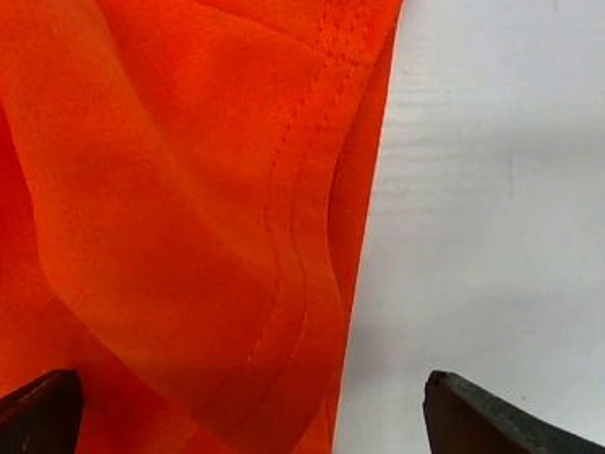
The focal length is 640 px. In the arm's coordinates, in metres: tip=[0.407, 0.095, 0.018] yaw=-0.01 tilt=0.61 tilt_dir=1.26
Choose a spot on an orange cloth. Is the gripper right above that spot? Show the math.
Orange cloth: at (44, 140)
Spot straight below the gripper: (249, 385)
Error right in the picture ≈ -0.038 m
Error up in the picture ≈ 0.058 m
Picture right, in the arm's axes = (cos(yaw), sin(yaw)) = (cos(-0.01), sin(-0.01)) = (1.000, -0.010)
Picture up, in the arm's axes = (-sin(yaw), cos(yaw)) = (0.010, 1.000)
Move = error right · picture right + error up · picture up = -0.038 · (1.000, -0.010) + 0.058 · (0.010, 1.000) = (-0.037, 0.058) m
Target = tip + move = (0.407, 0.095) + (-0.037, 0.058) = (0.370, 0.153) m
Distance to move = √((-0.037)² + 0.058²) = 0.069 m
Lined up (within 0.02 m)? 0.069 ≥ 0.02, so no
